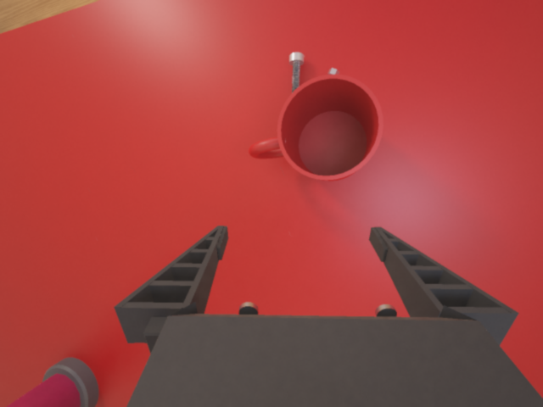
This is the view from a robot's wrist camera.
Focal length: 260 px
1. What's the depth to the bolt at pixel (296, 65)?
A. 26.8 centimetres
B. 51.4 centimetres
A
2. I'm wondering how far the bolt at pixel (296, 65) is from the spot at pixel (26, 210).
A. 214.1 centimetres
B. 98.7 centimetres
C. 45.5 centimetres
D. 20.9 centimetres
C
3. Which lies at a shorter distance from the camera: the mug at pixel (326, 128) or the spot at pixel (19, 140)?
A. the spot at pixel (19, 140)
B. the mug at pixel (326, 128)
B
